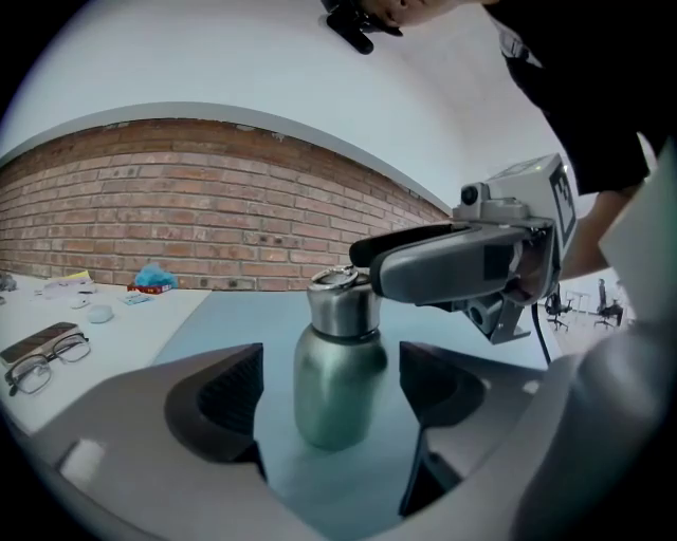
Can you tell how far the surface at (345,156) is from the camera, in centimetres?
about 68.0 cm
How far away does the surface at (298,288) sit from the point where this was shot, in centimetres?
about 63.8 cm
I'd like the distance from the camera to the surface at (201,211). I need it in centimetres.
about 42.3 cm
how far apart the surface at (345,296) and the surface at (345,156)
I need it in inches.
about 32.7 in
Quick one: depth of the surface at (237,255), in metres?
about 0.505 m
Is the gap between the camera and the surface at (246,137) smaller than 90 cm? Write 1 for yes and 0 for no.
1
